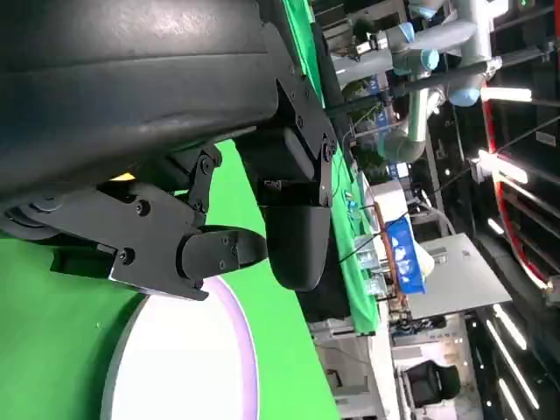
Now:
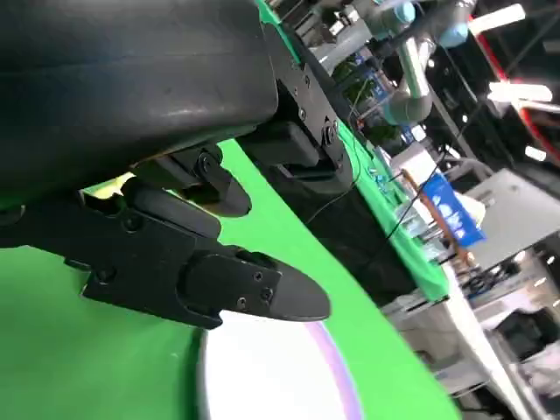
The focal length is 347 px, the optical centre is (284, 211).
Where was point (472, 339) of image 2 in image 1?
[381, 376]
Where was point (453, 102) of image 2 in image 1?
[443, 154]
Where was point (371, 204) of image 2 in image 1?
[335, 226]
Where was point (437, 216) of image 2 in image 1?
[391, 257]
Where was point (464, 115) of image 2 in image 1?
[447, 169]
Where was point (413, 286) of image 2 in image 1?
[346, 313]
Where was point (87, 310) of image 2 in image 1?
[27, 259]
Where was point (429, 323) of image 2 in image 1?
[349, 349]
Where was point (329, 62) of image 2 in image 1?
[344, 76]
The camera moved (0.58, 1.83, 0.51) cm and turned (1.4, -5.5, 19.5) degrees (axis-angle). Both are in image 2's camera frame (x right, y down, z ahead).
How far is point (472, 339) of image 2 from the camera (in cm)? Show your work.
Match in image 1: (381, 376)
Lens distortion: small
Corrected for the turn = (381, 376) rotated by (-1.4, 5.5, -19.5) degrees = (473, 343)
Shift in y = 343 - 339 = 4 px, too small to triangulate
Depth ~ 112.5 cm
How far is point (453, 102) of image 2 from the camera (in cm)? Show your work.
Match in image 1: (443, 154)
Lens distortion: small
Corrected for the turn = (443, 154) rotated by (-1.4, 5.5, -19.5) degrees = (455, 103)
Shift in x = 455 - 453 = 2 px, too small to triangulate
Depth ~ 553.6 cm
